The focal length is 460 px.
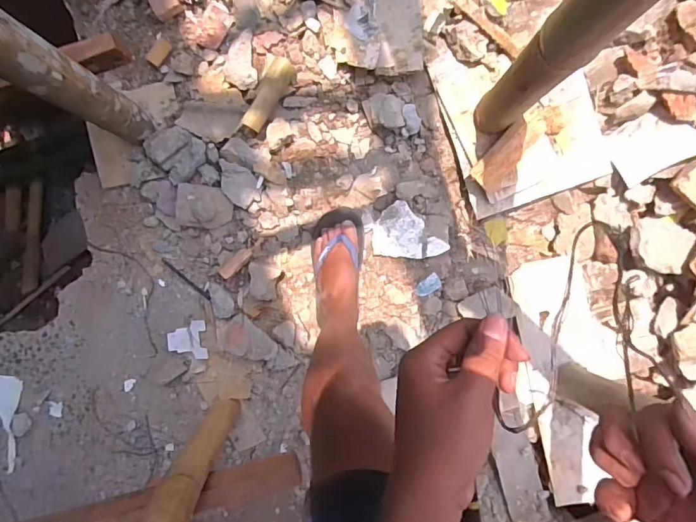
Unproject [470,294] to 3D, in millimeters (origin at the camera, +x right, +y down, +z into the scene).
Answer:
(268, 74, 1018)

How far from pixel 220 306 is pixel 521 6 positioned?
847 mm

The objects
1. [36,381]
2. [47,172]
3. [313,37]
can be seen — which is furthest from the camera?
[47,172]

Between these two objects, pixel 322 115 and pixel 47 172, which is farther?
pixel 47 172

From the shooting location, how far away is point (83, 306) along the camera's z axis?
3.320 ft

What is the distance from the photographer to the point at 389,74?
91.0 centimetres

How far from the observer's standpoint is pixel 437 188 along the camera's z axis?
98.2 centimetres

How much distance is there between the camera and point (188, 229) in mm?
1004

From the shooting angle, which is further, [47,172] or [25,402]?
[47,172]

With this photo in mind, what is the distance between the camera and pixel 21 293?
1.882 m

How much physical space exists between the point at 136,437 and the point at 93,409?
11.4cm

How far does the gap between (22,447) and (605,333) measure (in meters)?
1.300

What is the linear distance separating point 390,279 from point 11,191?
5.707ft

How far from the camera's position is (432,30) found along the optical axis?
2.897 ft

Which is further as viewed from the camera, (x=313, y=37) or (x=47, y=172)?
(x=47, y=172)

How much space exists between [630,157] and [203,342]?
952 millimetres

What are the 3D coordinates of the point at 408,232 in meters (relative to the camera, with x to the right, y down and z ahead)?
(0.127, -0.061, 0.977)

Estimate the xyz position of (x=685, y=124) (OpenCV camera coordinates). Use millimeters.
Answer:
(604, -245, 829)

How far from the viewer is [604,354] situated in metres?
0.990

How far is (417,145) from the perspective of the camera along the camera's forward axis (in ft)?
3.193

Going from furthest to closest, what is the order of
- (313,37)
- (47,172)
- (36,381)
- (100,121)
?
(47,172) → (36,381) → (313,37) → (100,121)

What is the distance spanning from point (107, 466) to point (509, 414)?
91.7cm

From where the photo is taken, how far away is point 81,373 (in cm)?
103.3
